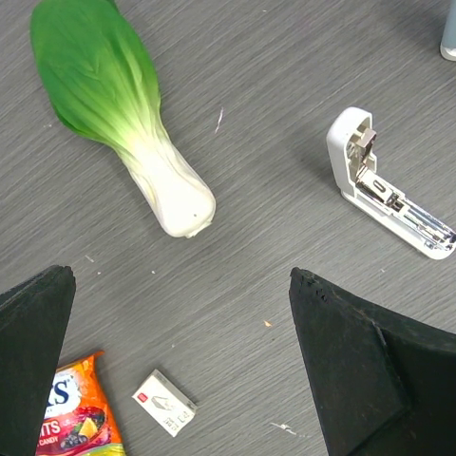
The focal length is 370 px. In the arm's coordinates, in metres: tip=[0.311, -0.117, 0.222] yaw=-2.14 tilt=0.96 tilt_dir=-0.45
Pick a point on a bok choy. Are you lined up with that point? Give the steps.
Bok choy: at (94, 64)
Where the gripper would land if it went straight down: (221, 265)
Error right in the picture ~ -0.098 m
Error up in the picture ~ 0.169 m
Picture right, in the arm's axes = (cos(yaw), sin(yaw)) = (cos(-2.14), sin(-2.14)) = (-0.539, -0.842)
Picture up, in the arm's axes = (-sin(yaw), cos(yaw)) = (0.842, -0.539)
Move = error right * picture right + error up * picture up = -0.098 * (-0.539, -0.842) + 0.169 * (0.842, -0.539) = (0.195, -0.009) m
Target = tip + move = (0.311, -0.117) + (0.195, -0.009) = (0.506, -0.126) m
Distance to move = sqrt(0.195**2 + (-0.009)**2) = 0.195 m
Lined up (within 0.02 m)? 0.195 >= 0.02, so no
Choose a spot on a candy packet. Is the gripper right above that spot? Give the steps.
Candy packet: at (79, 427)
Where the gripper would land if it went straight down: (221, 265)
Error right in the picture ~ -0.132 m
Error up in the picture ~ -0.148 m
Picture right, in the arm's axes = (cos(yaw), sin(yaw)) = (cos(-2.14), sin(-2.14)) = (-0.539, -0.842)
Picture up, in the arm's axes = (-sin(yaw), cos(yaw)) = (0.842, -0.539)
Move = error right * picture right + error up * picture up = -0.132 * (-0.539, -0.842) + (-0.148) * (0.842, -0.539) = (-0.053, 0.191) m
Target = tip + move = (0.311, -0.117) + (-0.053, 0.191) = (0.258, 0.074) m
Distance to move = sqrt((-0.053)**2 + 0.191**2) = 0.198 m
Lined up (within 0.02 m)? 0.198 >= 0.02, so no
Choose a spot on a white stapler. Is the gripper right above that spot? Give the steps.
White stapler: at (351, 137)
Where the gripper would land if it went straight down: (221, 265)
Error right in the picture ~ 0.091 m
Error up in the picture ~ 0.082 m
Picture right, in the arm's axes = (cos(yaw), sin(yaw)) = (cos(-2.14), sin(-2.14)) = (-0.539, -0.842)
Picture up, in the arm's axes = (-sin(yaw), cos(yaw)) = (0.842, -0.539)
Move = error right * picture right + error up * picture up = 0.091 * (-0.539, -0.842) + 0.082 * (0.842, -0.539) = (0.020, -0.121) m
Target = tip + move = (0.311, -0.117) + (0.020, -0.121) = (0.331, -0.238) m
Distance to move = sqrt(0.020**2 + (-0.121)**2) = 0.123 m
Lined up (within 0.02 m)? 0.123 >= 0.02, so no
